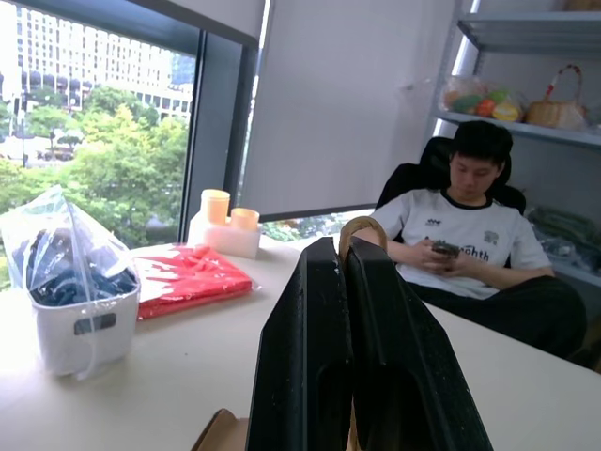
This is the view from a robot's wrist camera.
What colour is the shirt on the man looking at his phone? White with black trim
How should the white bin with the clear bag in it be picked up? Upright, gripping its rim
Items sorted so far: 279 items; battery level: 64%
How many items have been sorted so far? 279 items
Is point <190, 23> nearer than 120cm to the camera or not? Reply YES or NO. YES
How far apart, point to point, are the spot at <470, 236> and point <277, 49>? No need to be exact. ~69cm
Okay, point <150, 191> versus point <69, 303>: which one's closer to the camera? Point <69, 303>
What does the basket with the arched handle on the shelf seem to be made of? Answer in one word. Wicker
